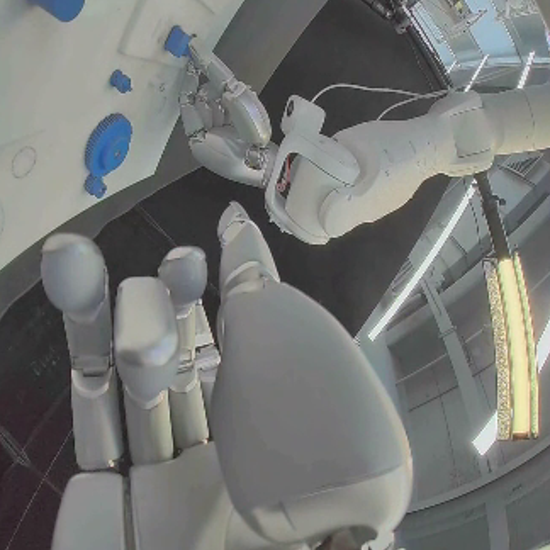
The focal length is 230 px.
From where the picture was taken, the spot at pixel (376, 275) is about 111 cm away.
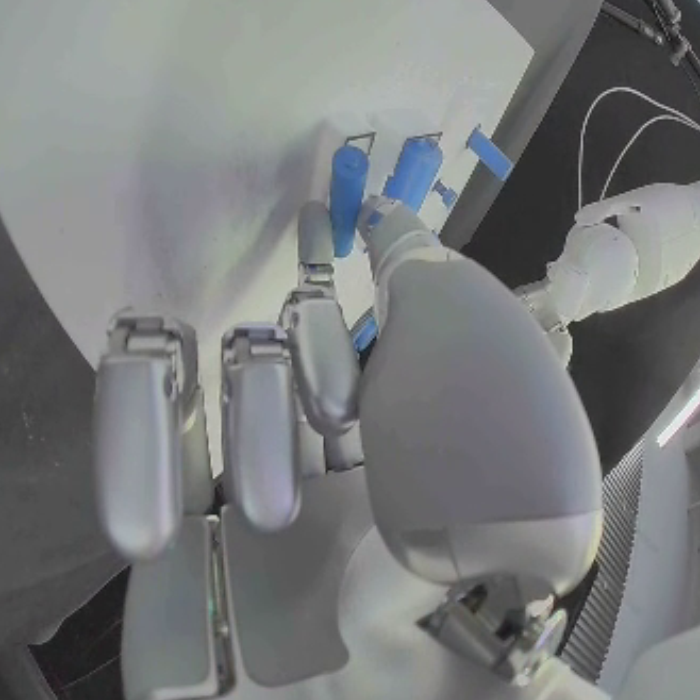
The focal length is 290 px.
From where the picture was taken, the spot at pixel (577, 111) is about 42 cm away.
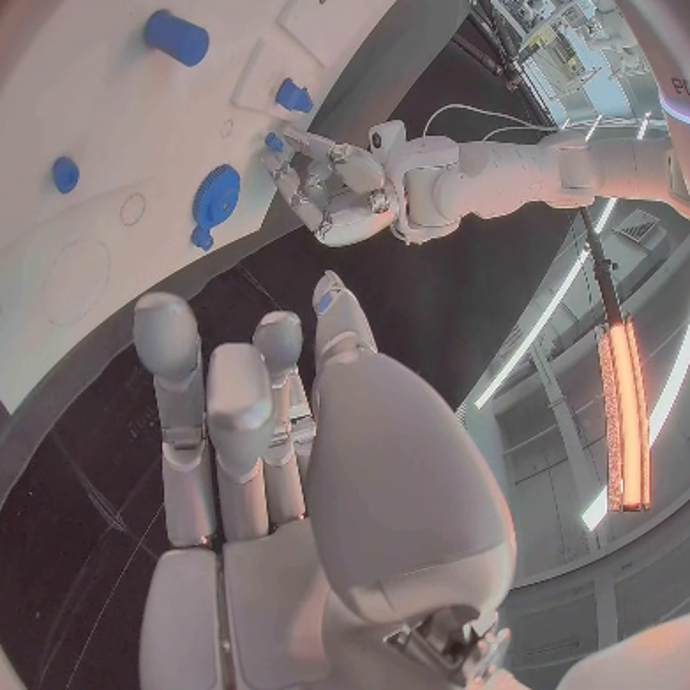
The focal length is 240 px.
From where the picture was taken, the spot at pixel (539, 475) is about 174 cm away.
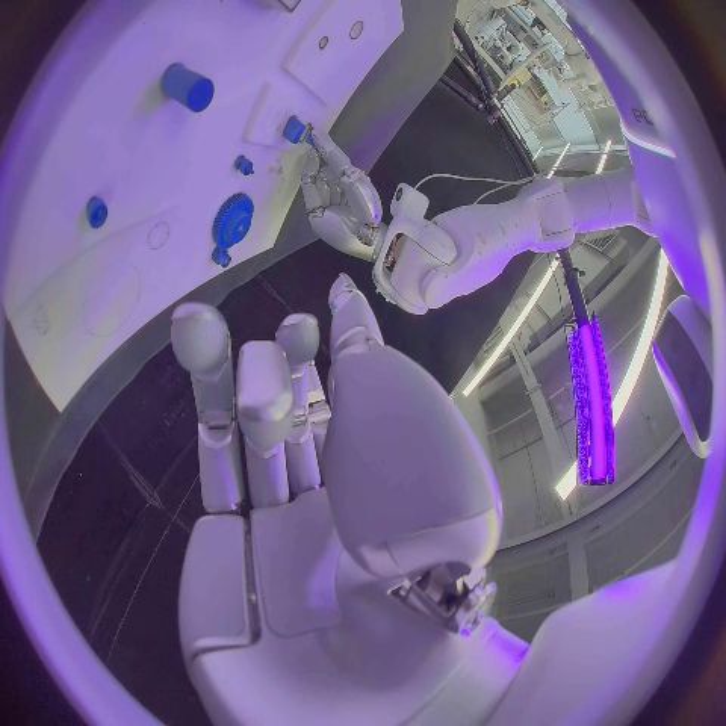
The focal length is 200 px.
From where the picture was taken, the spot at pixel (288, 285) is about 102 cm away.
